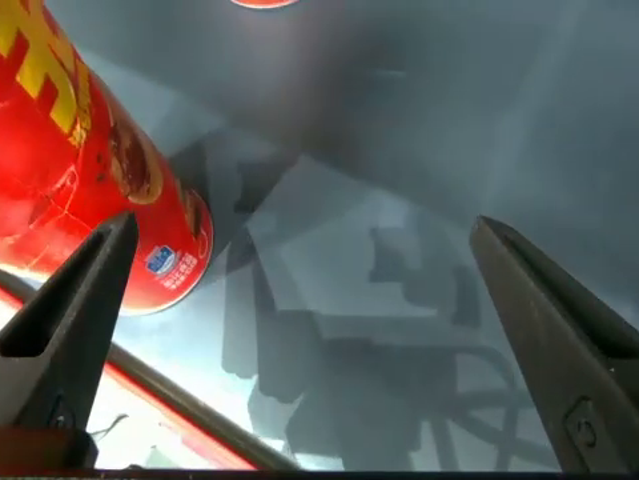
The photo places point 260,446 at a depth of seventeen centimetres.
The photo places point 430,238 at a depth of twenty centimetres.
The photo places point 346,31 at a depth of twenty-four centimetres.
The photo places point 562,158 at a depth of twenty-one centimetres.
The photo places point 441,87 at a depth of twenty-two centimetres.
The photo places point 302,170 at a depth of twenty-one centimetres.
